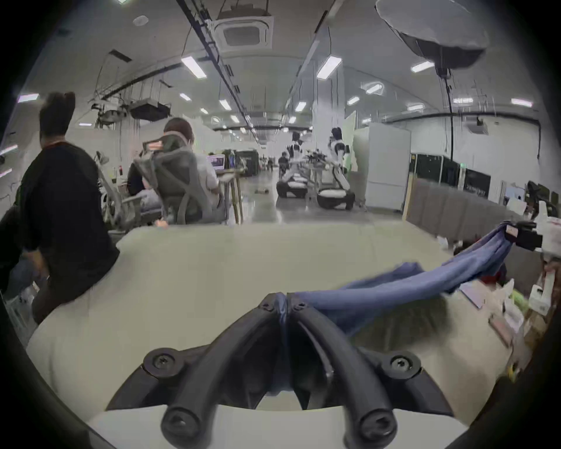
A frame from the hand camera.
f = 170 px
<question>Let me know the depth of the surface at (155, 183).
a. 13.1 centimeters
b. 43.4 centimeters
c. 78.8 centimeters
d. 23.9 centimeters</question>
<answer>c.</answer>
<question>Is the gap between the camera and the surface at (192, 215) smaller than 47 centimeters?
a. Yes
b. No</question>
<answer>b.</answer>
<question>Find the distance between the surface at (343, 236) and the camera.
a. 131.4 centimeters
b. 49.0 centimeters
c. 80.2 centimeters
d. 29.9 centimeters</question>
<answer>c.</answer>
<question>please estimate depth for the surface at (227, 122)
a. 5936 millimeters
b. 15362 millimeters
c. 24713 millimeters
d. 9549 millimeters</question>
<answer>a.</answer>
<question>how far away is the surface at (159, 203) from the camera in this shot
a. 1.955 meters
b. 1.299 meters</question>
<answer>b.</answer>
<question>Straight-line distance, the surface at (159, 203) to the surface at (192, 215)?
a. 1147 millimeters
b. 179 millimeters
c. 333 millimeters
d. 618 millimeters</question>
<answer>d.</answer>
